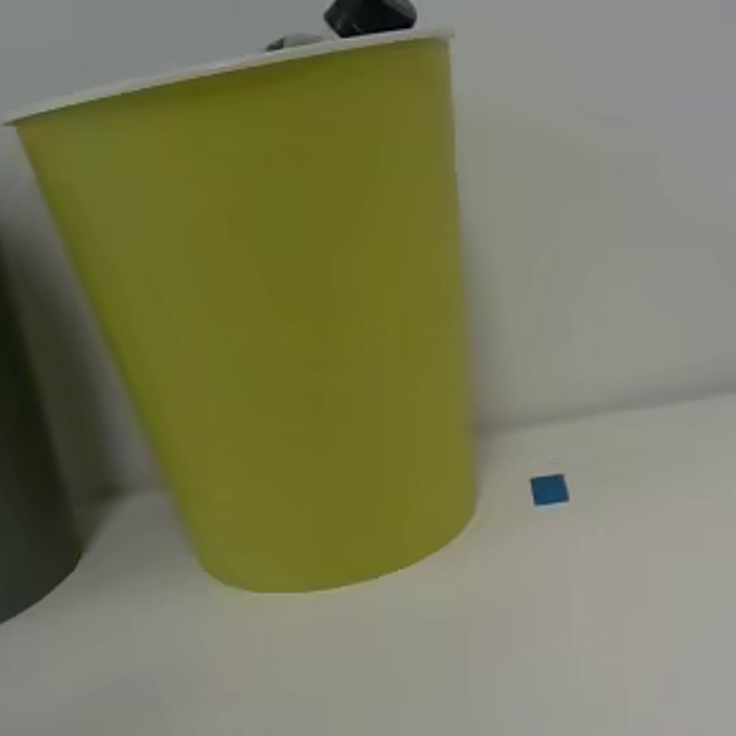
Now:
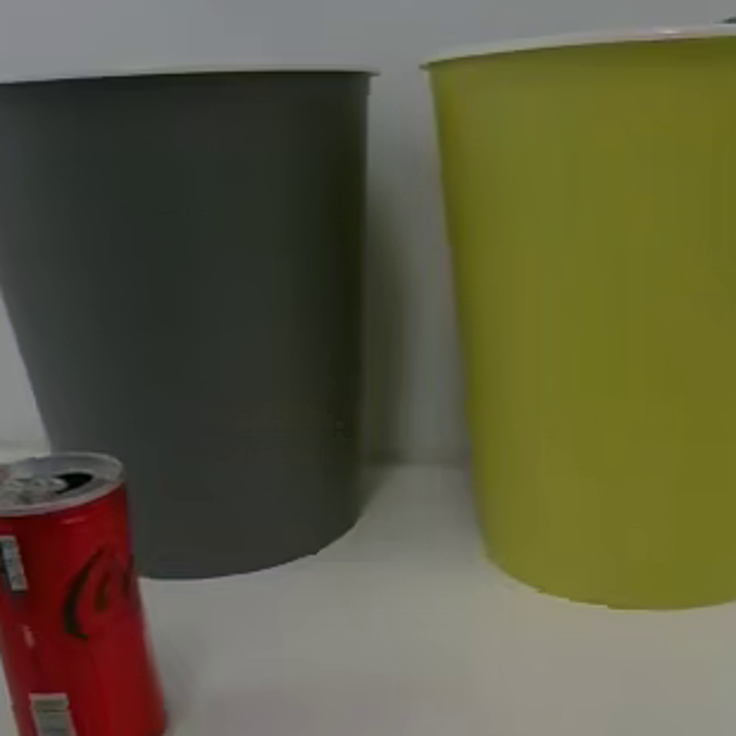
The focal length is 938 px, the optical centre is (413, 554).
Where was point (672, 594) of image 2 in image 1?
[366, 566]
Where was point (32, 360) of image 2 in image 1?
out of view
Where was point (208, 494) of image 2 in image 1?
out of view
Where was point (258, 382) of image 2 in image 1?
out of view
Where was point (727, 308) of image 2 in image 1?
[334, 303]
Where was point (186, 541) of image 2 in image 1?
out of view
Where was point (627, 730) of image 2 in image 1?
[325, 700]
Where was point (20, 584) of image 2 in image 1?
out of view
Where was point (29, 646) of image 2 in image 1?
out of view
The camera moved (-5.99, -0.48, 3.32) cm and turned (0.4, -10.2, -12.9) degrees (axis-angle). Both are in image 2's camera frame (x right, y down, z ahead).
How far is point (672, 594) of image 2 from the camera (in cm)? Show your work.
Match in image 1: (366, 566)
Lens distortion: small
Corrected for the turn = (366, 566) rotated by (-0.4, 10.2, 12.9) degrees = (530, 581)
Disparity in x = 530 − 672 = -142 px
Pixels from centre = 530 − 413 = 117 px
Depth = (focal length × move right − pixels from centre × move ahead) ÷ disparity = (938 × (-5.99) − 117 × 3.32) ÷ (-142) = (-5618.62 − 388.44) ÷ (-142) = -6007.06 ÷ (-142) = 42.3 cm
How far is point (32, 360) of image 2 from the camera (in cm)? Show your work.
Match in image 1: out of view, so can't triangulate
Estimated depth ≈ 44.5 cm
